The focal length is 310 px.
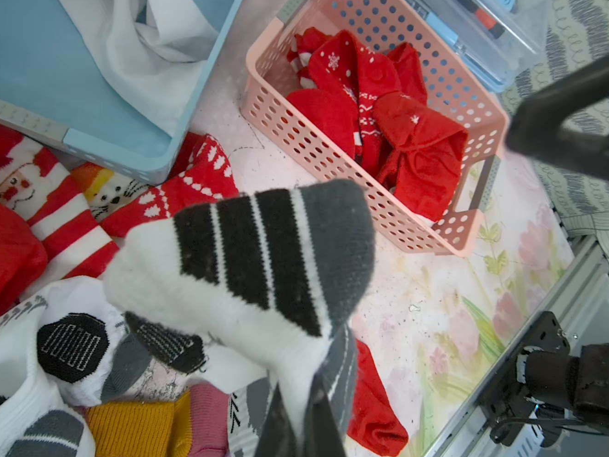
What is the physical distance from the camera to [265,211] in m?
0.096

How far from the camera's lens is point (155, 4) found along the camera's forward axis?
248 mm

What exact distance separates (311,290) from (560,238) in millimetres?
639

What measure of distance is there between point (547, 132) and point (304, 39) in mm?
289

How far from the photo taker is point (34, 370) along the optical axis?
174 millimetres

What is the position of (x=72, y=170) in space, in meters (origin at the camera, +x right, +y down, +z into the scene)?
(-0.202, -0.048, 0.264)

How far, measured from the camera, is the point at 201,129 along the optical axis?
324 mm

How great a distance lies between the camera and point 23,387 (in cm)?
17.0

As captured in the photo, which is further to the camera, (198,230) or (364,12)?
(364,12)

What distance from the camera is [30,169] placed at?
0.246 metres

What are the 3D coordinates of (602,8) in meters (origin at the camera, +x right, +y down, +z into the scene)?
(0.433, -0.299, 0.447)

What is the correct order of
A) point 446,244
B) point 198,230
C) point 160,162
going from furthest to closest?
point 446,244 > point 160,162 > point 198,230

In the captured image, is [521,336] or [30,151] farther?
[521,336]

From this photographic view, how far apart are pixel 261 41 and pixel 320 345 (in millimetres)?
268

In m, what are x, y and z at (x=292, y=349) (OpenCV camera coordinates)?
(-0.003, 0.030, 0.083)

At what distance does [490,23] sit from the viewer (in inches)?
14.69

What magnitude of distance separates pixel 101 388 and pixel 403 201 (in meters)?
0.323

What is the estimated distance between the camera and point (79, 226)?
24.1cm

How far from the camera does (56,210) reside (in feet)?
0.791

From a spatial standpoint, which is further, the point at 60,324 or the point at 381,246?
the point at 381,246

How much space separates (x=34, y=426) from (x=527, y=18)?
585mm

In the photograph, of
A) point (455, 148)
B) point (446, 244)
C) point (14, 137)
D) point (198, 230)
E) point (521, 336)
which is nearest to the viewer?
point (198, 230)
